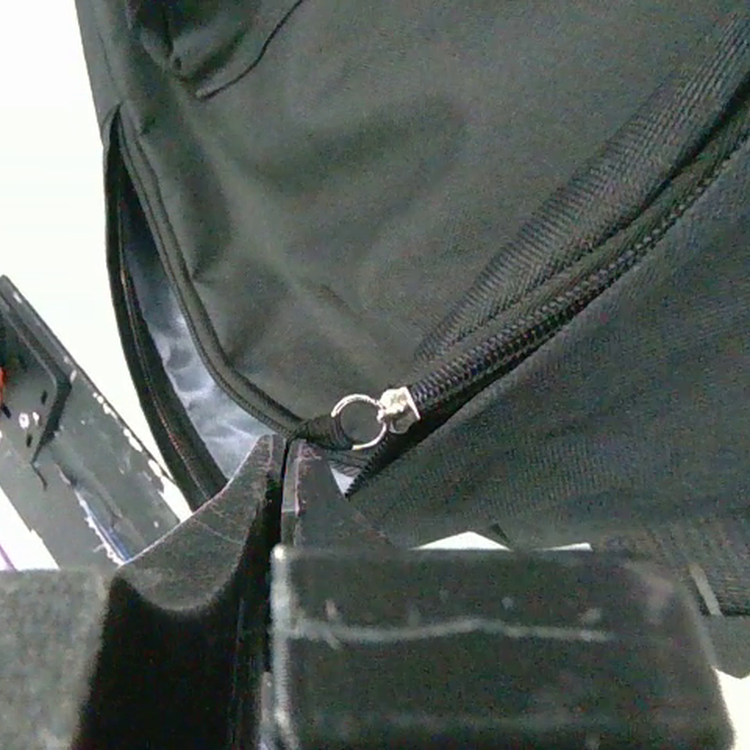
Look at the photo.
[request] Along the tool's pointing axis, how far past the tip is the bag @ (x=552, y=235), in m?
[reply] 0.053 metres
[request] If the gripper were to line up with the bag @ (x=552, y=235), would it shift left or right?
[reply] right
